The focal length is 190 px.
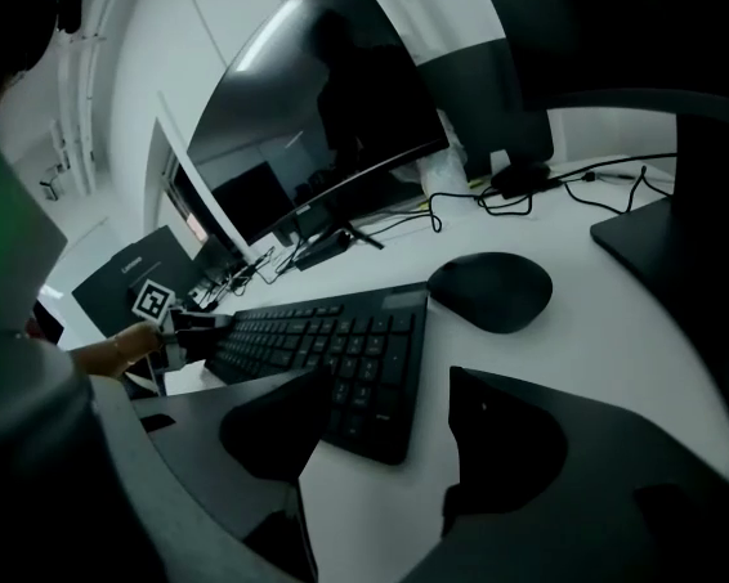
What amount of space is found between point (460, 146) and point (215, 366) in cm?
49.1

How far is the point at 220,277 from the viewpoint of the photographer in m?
1.074

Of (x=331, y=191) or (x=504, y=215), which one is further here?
(x=331, y=191)

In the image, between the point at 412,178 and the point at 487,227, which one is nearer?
the point at 487,227

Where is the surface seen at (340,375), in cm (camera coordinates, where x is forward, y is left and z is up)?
(13.2, 1.7, -5.9)

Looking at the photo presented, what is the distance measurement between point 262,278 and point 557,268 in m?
0.688

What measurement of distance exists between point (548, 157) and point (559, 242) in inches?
10.20

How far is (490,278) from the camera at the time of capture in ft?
0.418

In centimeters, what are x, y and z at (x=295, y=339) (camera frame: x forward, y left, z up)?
(16.8, 6.1, -4.3)

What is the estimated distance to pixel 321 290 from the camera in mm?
322

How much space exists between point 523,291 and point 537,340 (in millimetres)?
36

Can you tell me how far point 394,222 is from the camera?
370 millimetres

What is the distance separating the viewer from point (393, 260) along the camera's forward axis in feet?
0.898

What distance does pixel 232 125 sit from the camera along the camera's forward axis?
29.2 cm

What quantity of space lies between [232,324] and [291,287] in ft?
0.451

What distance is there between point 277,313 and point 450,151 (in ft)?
1.054

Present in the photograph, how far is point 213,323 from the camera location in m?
0.314

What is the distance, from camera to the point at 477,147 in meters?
0.268

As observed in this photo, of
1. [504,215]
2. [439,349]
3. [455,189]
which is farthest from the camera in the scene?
[455,189]

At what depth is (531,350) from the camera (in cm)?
10.1

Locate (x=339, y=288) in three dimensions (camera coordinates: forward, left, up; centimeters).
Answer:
(29.5, 3.8, 0.4)

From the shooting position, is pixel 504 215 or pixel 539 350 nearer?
pixel 539 350

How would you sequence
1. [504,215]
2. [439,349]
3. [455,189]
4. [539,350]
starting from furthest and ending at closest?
[455,189]
[504,215]
[439,349]
[539,350]
